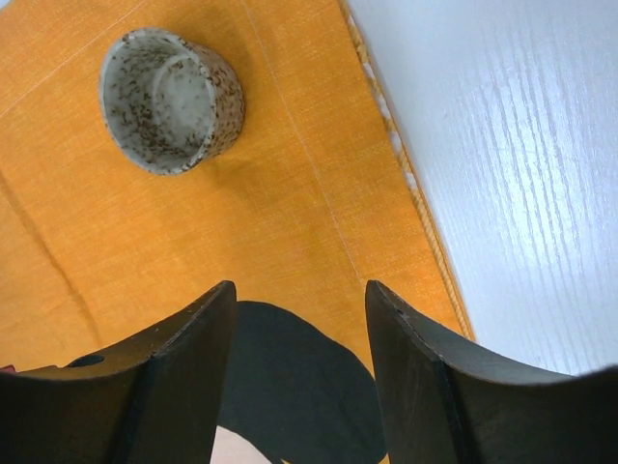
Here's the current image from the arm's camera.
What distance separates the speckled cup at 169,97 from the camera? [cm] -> 22 cm
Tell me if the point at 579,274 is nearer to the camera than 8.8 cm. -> Nope
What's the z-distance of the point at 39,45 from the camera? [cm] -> 24 cm
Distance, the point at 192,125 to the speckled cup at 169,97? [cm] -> 2 cm
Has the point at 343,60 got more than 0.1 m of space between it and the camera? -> Yep
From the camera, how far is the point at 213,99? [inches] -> 7 in
